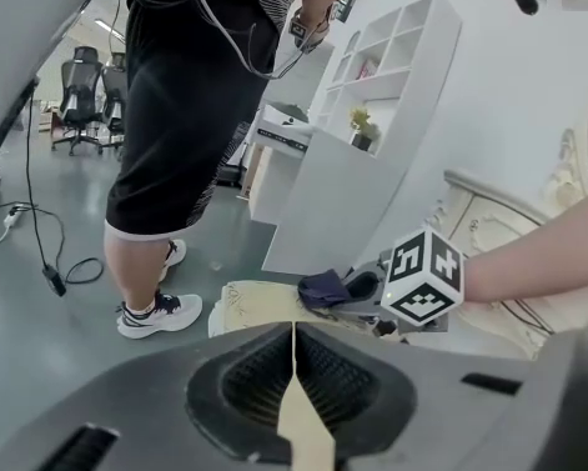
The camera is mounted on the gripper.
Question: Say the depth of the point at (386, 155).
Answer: 856 mm.

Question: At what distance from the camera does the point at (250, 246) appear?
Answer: Roughly 1177 mm from the viewpoint.

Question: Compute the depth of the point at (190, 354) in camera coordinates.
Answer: Roughly 65 mm.

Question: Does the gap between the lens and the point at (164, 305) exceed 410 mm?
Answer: Yep.

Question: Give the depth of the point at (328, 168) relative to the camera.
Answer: About 817 mm.

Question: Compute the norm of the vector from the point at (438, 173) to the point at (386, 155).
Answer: roughly 278 mm

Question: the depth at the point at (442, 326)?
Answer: 227 mm, roughly.

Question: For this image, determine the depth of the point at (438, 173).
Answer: Maybe 767 mm.

